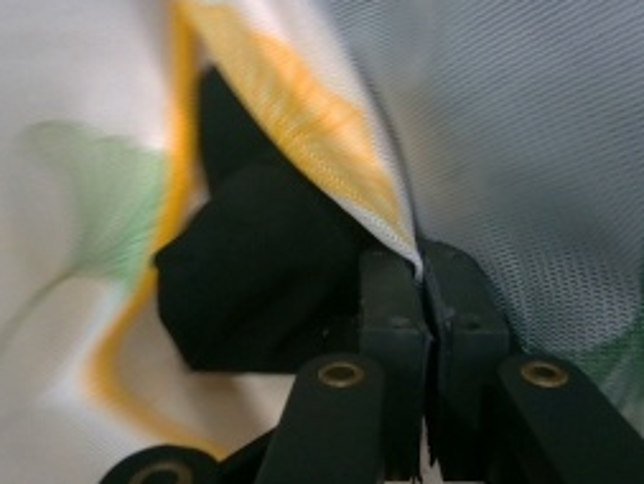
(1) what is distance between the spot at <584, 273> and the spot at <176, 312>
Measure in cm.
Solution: 7.8
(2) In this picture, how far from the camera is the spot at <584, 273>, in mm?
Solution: 94
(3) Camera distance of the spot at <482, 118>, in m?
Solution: 0.097
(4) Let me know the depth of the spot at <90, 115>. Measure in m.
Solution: 0.126
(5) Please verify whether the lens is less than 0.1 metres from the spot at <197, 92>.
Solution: No
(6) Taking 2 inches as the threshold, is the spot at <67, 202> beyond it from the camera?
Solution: Yes
